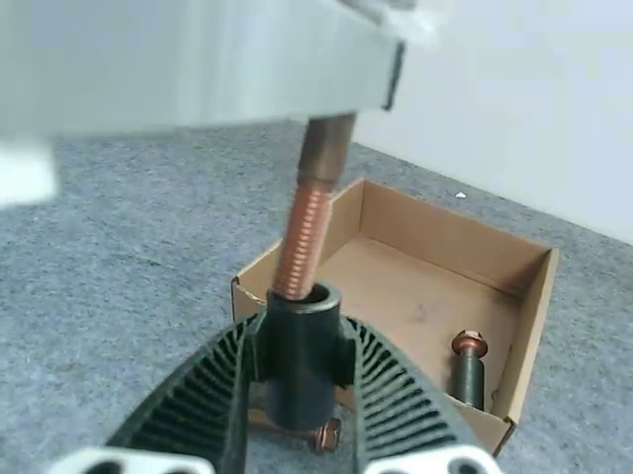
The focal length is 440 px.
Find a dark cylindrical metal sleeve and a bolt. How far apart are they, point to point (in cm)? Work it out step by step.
Dark cylindrical metal sleeve: at (302, 328), depth: about 10.3 cm
Bolt: at (323, 438), depth: about 21.6 cm
Difference across the image: about 7.6 cm
Depth difference = 21.6 - 10.3 = 11.3 cm
Distance = sqrt(difference across the image^2 + depth difference^2) = sqrt(7.6^2 + 11.3^2) = 13.6 cm
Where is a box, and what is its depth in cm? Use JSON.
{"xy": [422, 272], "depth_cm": 34.7}
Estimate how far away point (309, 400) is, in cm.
11.1
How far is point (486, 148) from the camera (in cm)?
45.9
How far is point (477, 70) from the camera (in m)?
0.432
